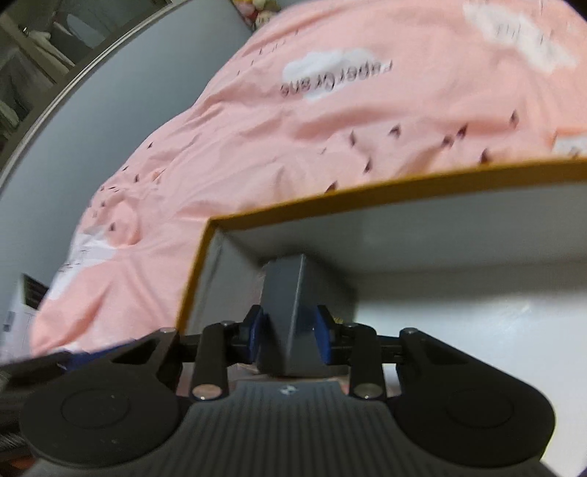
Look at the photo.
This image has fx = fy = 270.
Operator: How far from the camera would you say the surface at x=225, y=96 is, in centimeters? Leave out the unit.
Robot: 41.9
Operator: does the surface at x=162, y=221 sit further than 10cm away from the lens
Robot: yes
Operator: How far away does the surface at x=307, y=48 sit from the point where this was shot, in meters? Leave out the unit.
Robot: 0.355
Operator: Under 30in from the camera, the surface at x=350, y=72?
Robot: yes
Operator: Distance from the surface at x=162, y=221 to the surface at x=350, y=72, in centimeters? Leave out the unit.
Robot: 33.2
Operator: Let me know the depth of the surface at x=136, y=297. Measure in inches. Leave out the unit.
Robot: 9.1
